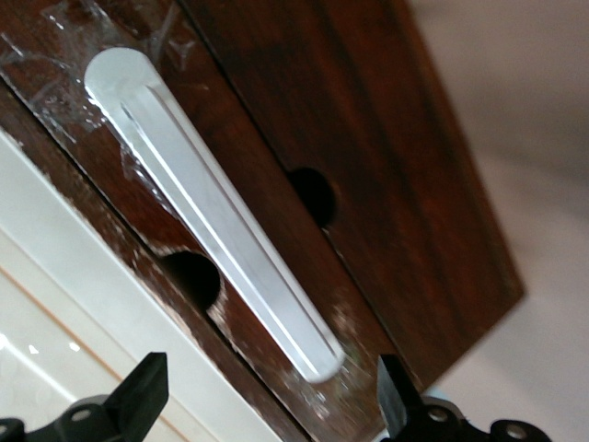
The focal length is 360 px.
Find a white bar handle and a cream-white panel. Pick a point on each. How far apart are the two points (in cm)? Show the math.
White bar handle: at (213, 212), depth ≈ 18.0 cm
Cream-white panel: at (54, 304), depth ≈ 18.2 cm
Difference across the image ≈ 9.5 cm
Depth difference = 18.2 − 18.0 = 0.2 cm
Total distance = √(difference across the image² + depth difference²) = √(9.5² + 0.2²) = 9.5 cm
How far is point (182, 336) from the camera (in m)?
0.203
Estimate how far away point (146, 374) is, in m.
0.125
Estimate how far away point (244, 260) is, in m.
0.191
